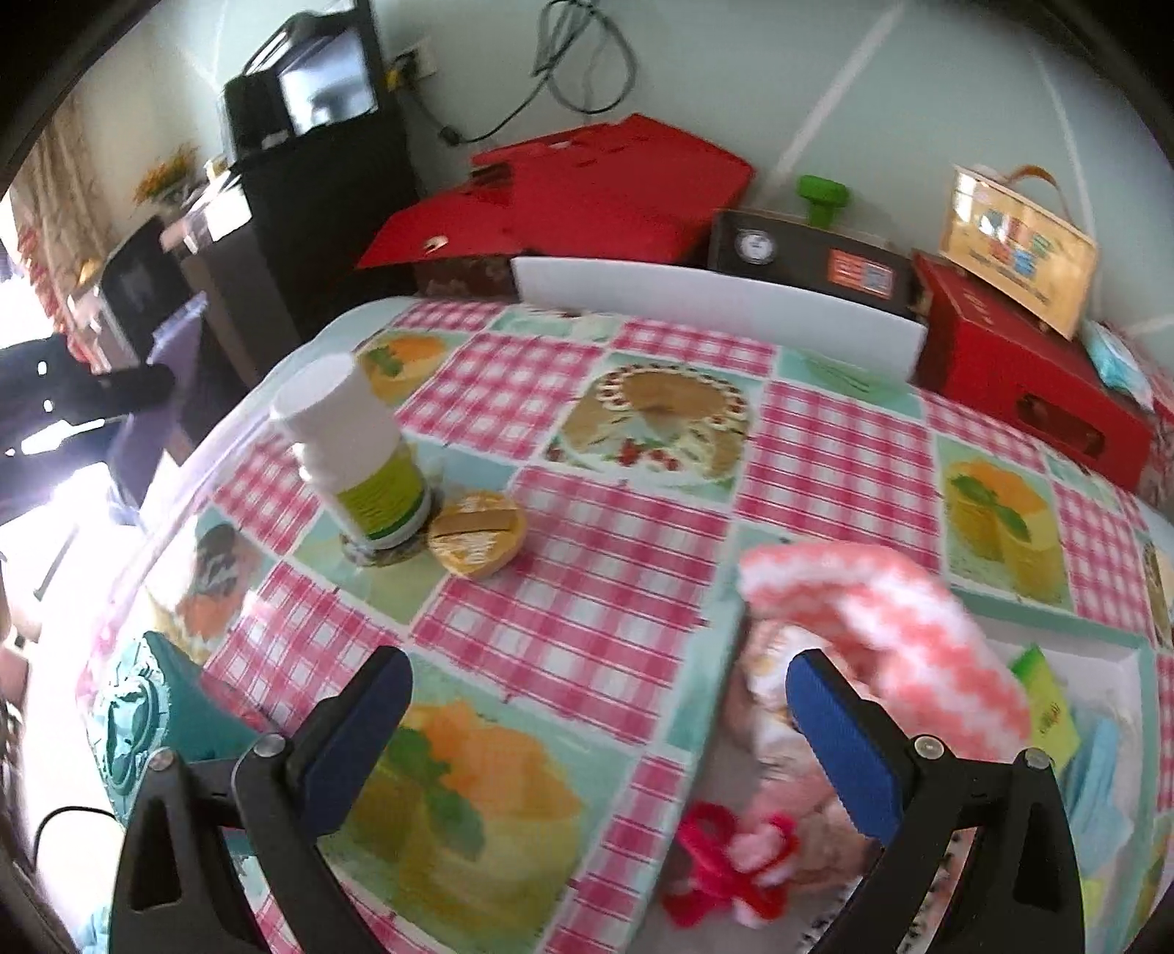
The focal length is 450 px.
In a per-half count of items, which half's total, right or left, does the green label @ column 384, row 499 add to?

left

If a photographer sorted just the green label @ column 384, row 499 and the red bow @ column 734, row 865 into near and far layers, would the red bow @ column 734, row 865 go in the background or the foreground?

the foreground

